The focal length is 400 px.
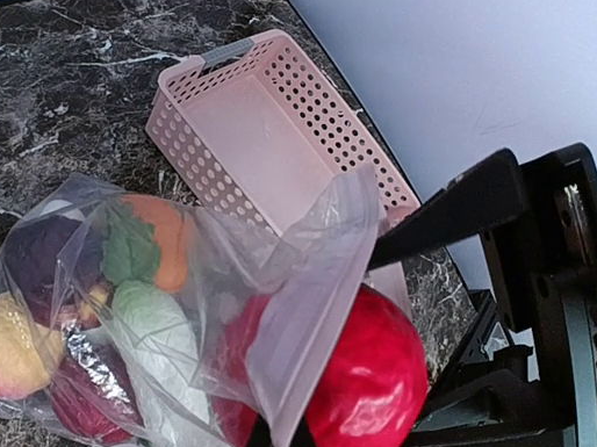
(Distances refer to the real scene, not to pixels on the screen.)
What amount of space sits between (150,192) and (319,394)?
0.326 meters

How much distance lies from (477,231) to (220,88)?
1.369ft

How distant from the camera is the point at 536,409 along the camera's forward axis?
0.390ft

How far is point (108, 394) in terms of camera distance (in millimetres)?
214

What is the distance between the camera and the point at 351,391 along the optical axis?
9.8cm

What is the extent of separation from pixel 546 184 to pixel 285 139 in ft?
1.349

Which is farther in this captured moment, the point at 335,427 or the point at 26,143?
the point at 26,143

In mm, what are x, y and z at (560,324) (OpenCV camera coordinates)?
(84, 33, 106)

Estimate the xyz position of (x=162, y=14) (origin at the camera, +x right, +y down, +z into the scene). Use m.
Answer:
(-0.179, -0.279, 0.459)

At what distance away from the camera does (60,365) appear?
0.210 metres

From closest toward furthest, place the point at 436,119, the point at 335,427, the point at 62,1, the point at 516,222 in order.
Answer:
the point at 335,427, the point at 516,222, the point at 62,1, the point at 436,119

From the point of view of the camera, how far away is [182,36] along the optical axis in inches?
18.43

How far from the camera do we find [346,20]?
66.6 centimetres

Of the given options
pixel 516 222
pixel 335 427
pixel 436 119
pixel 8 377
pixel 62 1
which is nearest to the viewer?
pixel 335 427

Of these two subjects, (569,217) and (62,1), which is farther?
(62,1)

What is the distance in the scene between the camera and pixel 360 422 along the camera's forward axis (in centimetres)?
9.7

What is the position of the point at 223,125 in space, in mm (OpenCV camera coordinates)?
(-88, -115, 454)

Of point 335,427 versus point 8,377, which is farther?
point 8,377

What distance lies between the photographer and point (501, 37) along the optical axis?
51.5 cm

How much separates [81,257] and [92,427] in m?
0.113

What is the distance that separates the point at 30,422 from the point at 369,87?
707mm

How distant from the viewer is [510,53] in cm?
51.8

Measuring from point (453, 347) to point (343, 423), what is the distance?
562mm
